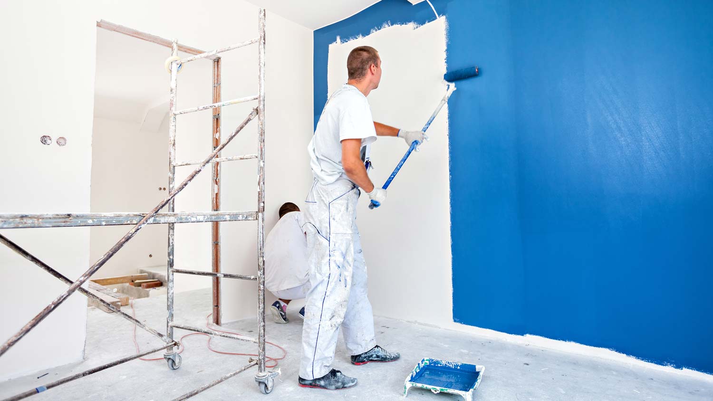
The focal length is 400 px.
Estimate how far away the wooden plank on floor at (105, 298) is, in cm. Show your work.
Edges: (88, 297), (118, 309)
True size ≈ 24.4 cm
Size in the image = sqrt((118 - 88)^2 + (309 - 297)^2) = 32 px
Distance from the camera = focal length * true size / size in the image = 400 * 24.4 / 32 = 305.0 cm
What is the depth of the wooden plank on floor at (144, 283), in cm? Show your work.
Edges: (129, 284), (161, 281)
True size ≈ 37.0 cm
Size in the image = sqrt((161 - 129)^2 + (284 - 281)^2) = 32 px
Distance from the camera = focal length * true size / size in the image = 400 * 37.0 / 32 = 462.5 cm
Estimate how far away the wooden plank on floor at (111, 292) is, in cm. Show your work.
Edges: (88, 284), (129, 303)
True size ≈ 35.8 cm
Size in the image = sqrt((129 - 88)^2 + (303 - 284)^2) = 45 px
Distance from the camera = focal length * true size / size in the image = 400 * 35.8 / 45 = 318.2 cm
